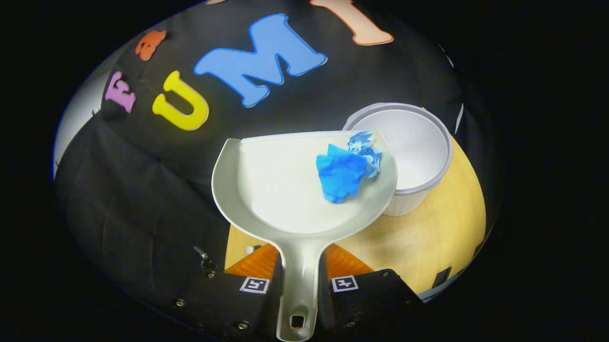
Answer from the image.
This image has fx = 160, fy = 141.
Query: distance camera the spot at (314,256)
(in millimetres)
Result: 105 millimetres.
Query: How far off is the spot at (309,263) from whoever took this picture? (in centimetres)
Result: 10.1 centimetres.
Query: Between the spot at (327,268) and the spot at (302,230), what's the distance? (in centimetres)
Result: 6.7 centimetres.
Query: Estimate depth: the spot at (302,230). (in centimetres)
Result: 15.1 centimetres.
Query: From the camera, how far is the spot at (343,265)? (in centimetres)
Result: 8.9 centimetres.
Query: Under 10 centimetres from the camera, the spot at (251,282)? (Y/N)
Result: Y.
